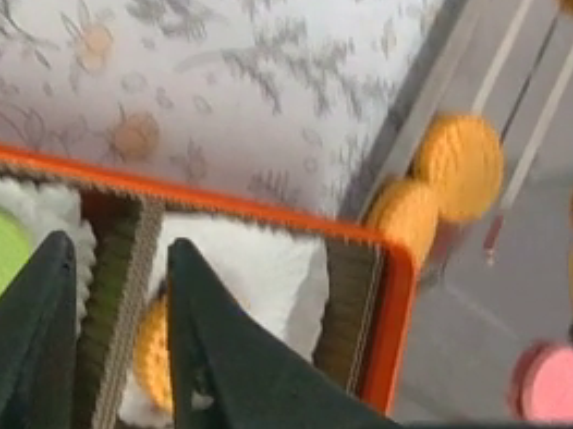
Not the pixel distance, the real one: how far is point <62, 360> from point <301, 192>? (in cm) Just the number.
28
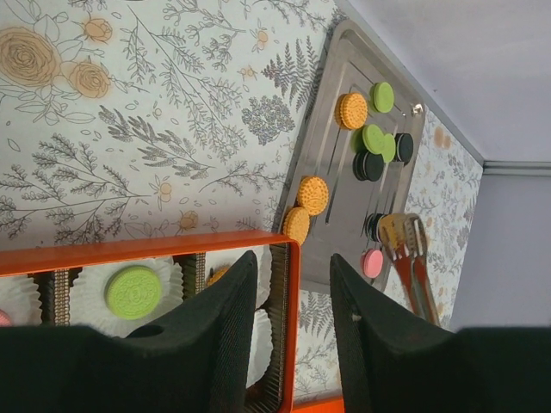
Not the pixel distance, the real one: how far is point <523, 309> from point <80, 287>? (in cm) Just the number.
86
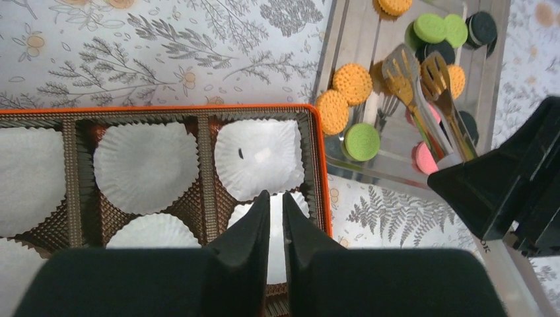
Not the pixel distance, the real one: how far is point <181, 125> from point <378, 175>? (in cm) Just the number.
23
